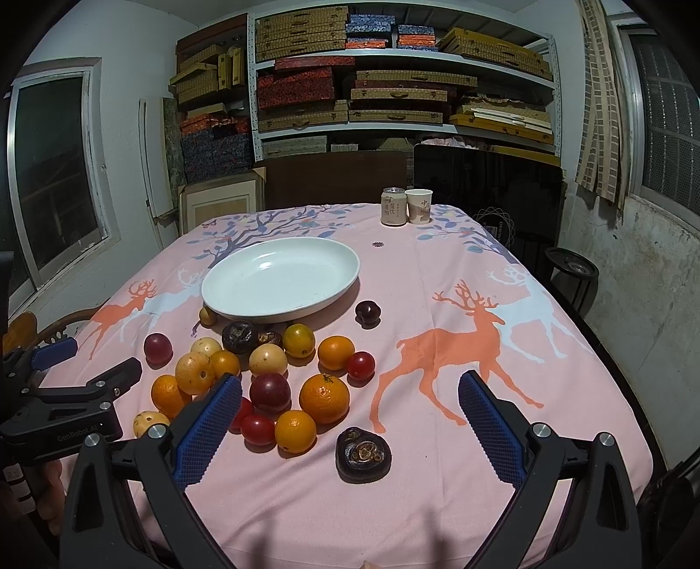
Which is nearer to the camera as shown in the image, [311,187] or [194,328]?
[194,328]

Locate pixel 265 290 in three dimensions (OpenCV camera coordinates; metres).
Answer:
(-0.138, -0.012, 0.413)

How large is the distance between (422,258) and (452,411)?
328 millimetres

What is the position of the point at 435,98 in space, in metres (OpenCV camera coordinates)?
(0.451, -1.090, 1.119)

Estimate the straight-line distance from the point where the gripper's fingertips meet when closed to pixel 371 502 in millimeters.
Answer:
119

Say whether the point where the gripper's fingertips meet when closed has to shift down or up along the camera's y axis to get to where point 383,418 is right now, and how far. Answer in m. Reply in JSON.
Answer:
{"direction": "down", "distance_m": 0.073}

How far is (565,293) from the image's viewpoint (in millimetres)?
1365

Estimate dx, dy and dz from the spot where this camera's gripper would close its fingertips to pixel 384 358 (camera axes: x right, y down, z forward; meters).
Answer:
(0.034, 0.029, 0.159)

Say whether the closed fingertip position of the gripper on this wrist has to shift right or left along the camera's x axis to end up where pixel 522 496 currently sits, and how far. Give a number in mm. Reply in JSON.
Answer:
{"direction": "right", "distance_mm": 39}

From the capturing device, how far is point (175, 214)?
1.52 metres

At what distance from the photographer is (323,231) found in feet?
2.12

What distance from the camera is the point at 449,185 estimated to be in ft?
4.31

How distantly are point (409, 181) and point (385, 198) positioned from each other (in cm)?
91.9

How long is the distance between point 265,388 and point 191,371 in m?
0.07

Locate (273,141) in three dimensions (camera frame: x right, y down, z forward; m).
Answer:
(-0.475, -0.946, 1.380)

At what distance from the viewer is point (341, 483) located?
173mm

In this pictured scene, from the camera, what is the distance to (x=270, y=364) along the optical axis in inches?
10.00

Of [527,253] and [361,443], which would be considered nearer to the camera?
[361,443]

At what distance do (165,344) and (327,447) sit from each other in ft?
0.81

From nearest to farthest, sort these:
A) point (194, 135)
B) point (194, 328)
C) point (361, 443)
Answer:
point (361, 443) < point (194, 328) < point (194, 135)

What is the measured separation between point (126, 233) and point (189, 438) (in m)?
1.69

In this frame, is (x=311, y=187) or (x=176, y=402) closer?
(x=176, y=402)

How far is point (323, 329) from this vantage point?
1.123 ft

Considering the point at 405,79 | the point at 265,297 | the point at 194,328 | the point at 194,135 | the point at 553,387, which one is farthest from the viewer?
the point at 194,135

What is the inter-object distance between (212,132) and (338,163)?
3.032 ft

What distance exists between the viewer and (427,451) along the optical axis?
19.4 centimetres

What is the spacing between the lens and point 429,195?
0.63m
